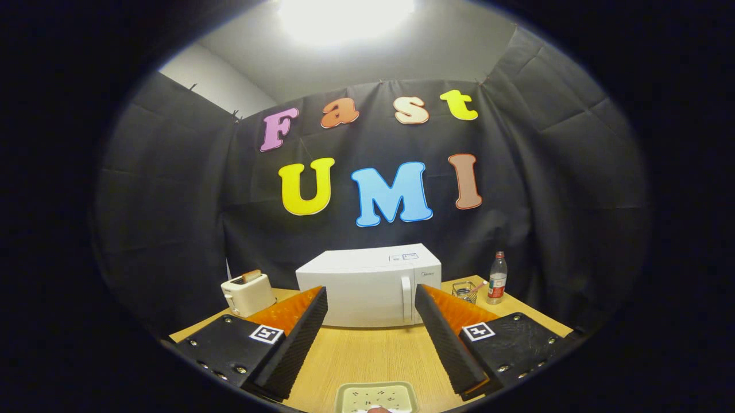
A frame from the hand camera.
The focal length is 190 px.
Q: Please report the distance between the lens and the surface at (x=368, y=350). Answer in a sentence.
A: The depth is 34.5 cm.
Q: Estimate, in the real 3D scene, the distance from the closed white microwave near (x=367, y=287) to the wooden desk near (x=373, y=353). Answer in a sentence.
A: It comes to 20.5 cm.
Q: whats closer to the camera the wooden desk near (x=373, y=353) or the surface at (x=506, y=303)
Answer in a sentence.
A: It's the wooden desk near (x=373, y=353).
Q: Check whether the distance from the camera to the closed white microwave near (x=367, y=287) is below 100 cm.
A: Yes
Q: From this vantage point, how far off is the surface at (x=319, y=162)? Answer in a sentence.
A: I'd say 89.4 cm.
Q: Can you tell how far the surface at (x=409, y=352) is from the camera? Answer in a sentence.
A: It's about 32.2 cm away.
